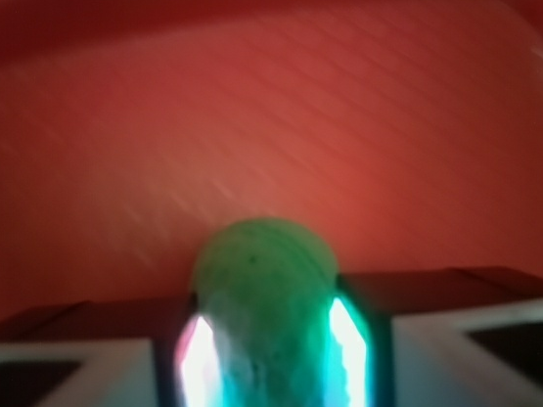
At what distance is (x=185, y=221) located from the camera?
89 mm

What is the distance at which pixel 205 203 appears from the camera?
9.0 cm

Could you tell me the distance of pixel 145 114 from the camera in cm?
8.9

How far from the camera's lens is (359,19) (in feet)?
0.342

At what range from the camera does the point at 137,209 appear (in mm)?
87

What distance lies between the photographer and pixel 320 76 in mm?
100

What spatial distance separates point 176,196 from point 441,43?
10.3 centimetres

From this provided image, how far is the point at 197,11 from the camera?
3.57 inches

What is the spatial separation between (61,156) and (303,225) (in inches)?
2.73

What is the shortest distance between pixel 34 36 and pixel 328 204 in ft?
0.307

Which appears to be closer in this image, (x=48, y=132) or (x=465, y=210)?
(x=48, y=132)

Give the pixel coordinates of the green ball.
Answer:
[266, 289]

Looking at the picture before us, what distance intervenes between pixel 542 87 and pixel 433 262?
0.273ft

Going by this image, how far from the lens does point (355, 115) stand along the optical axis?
0.333 feet

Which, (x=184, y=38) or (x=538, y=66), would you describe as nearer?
(x=184, y=38)

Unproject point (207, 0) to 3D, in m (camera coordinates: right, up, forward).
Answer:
(-0.018, 0.058, 0.090)

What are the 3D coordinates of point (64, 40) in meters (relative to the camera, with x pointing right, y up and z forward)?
(-0.057, 0.045, 0.083)
